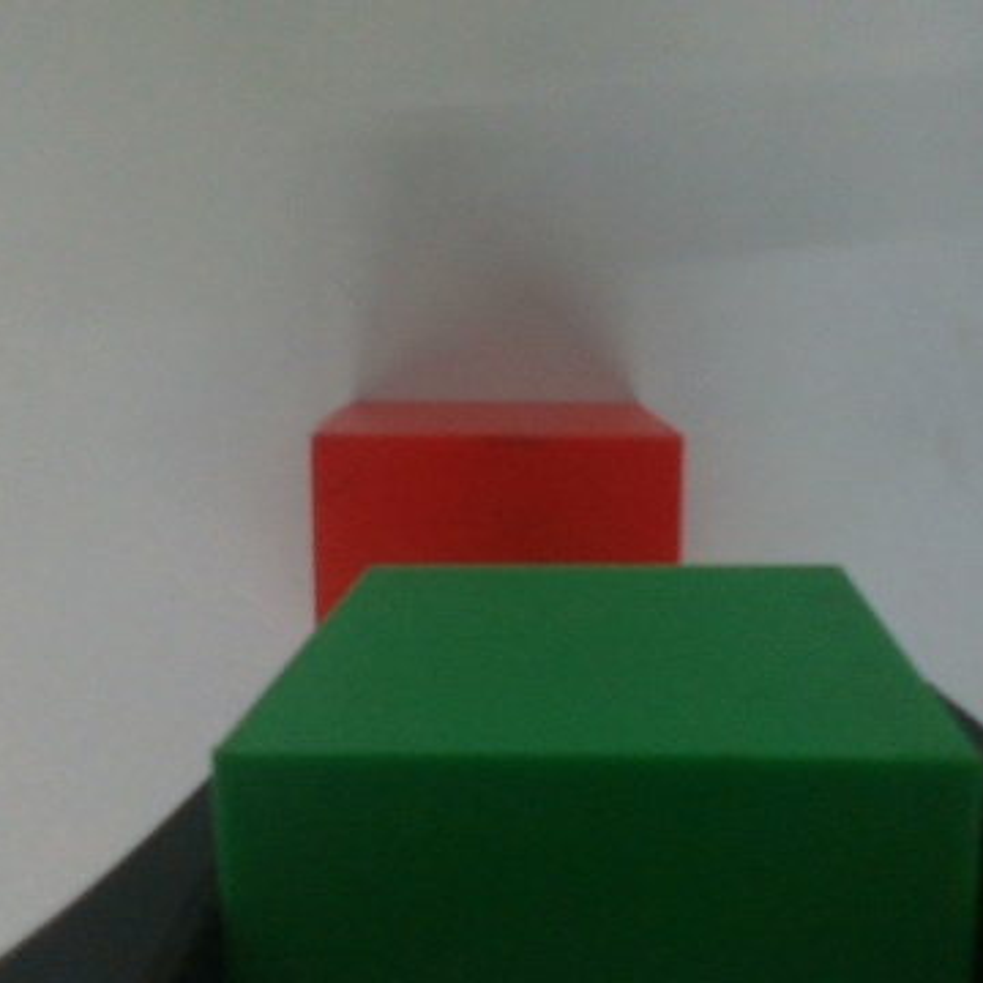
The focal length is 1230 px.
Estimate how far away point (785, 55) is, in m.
0.201
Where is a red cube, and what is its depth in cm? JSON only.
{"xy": [451, 481], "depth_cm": 15.9}
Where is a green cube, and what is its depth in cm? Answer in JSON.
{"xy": [585, 774], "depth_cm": 8.3}
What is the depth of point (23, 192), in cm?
20.3
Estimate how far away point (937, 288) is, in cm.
20.7
